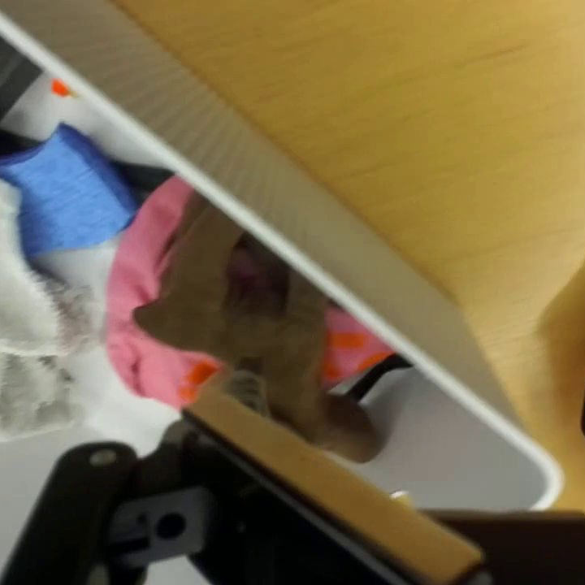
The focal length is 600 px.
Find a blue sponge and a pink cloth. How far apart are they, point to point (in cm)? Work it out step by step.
Blue sponge: pixel (78, 208), depth ≈ 35.9 cm
Pink cloth: pixel (165, 372), depth ≈ 41.3 cm
Offset across the image ≈ 11.3 cm
Depth offset = 41.3 - 35.9 = 5.4 cm
Total distance = √(offset across the image² + depth offset²) = √(11.3² + 5.4²) = 12.5 cm
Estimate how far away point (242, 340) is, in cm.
34.9
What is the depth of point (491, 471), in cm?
33.6
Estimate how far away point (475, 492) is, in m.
0.338
